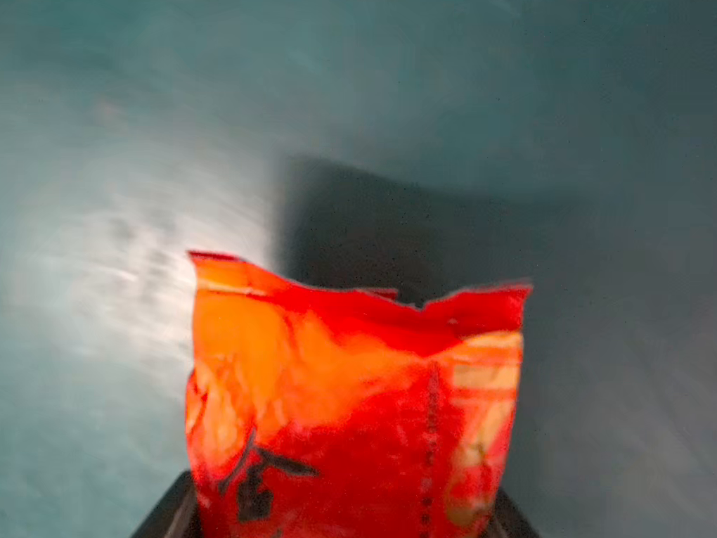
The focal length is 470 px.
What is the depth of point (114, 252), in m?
0.111
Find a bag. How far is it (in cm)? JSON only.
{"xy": [347, 432], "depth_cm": 7.6}
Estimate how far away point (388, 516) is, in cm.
7.7
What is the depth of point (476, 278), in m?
0.100
